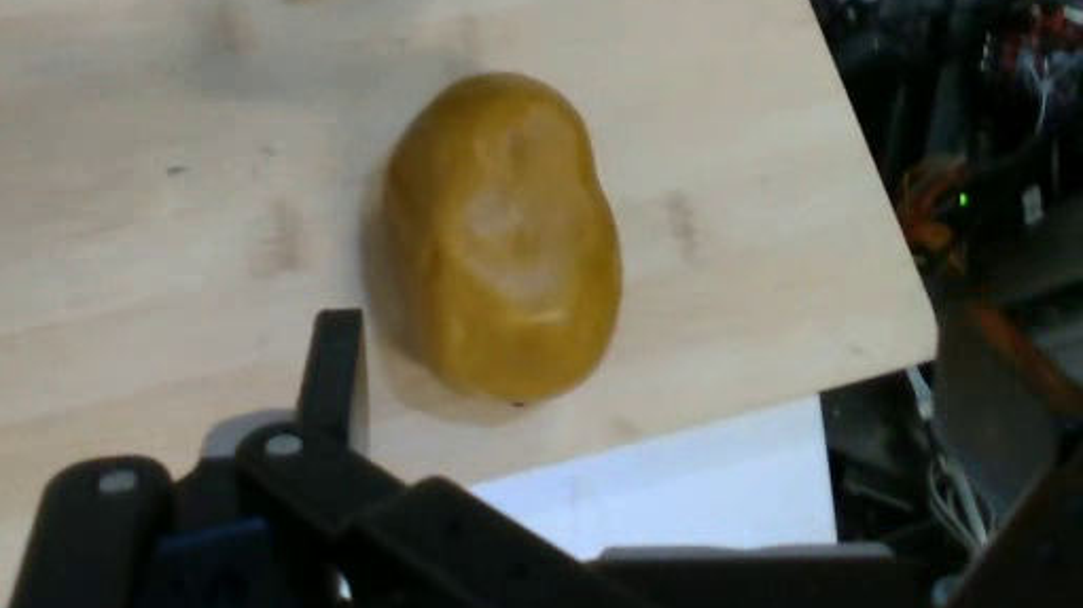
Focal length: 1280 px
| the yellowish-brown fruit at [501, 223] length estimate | 91 mm |
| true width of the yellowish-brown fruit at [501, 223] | 61 mm |
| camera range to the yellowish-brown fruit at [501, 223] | 343 mm |
